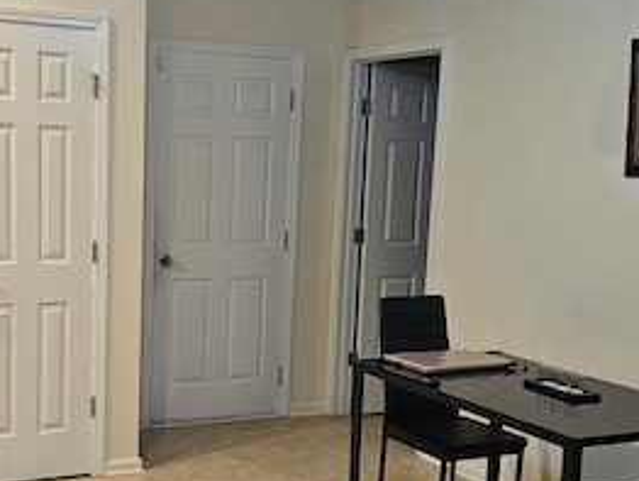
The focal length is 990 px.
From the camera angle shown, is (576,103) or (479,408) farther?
(576,103)

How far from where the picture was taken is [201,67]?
17.9 ft

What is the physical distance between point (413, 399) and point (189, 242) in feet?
6.23

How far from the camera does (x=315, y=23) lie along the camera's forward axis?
5776 mm

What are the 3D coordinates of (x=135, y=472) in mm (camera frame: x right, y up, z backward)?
(-891, -1121, -4662)

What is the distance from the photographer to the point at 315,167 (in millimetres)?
5851

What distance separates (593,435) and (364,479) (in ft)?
6.80

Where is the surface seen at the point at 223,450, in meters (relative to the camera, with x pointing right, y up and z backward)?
(-0.51, -1.11, -5.14)

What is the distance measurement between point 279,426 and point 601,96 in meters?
2.58

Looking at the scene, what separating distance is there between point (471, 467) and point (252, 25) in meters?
2.65

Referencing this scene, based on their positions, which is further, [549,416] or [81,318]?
[81,318]

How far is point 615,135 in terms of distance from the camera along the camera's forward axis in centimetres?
416

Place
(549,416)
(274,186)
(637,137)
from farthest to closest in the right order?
(274,186), (637,137), (549,416)

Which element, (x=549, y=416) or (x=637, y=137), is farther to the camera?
(x=637, y=137)

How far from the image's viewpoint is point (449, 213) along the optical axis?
5.03 m

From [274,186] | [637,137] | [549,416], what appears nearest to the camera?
[549,416]

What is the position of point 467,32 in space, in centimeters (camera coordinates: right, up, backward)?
(69, 99, -497)

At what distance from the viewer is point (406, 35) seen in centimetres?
538

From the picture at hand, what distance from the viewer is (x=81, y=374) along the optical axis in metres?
4.52

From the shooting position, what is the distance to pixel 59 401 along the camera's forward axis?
4475 millimetres

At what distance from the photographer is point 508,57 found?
15.4 ft

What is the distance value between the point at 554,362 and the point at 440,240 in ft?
3.15

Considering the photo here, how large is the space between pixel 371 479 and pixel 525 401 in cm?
167
